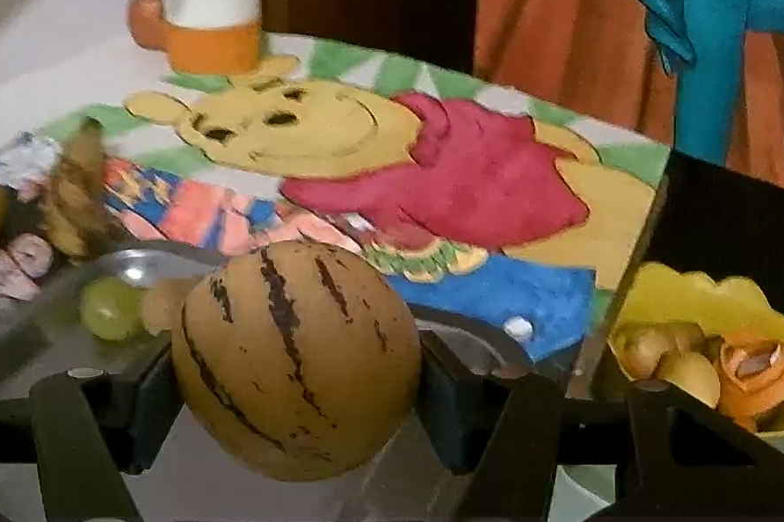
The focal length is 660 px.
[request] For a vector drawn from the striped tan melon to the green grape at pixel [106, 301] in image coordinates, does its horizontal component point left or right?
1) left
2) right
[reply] 1)
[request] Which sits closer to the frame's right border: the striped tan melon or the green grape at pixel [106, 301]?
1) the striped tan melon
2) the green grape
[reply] 1)
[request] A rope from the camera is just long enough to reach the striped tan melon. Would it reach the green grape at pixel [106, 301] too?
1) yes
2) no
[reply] 2)
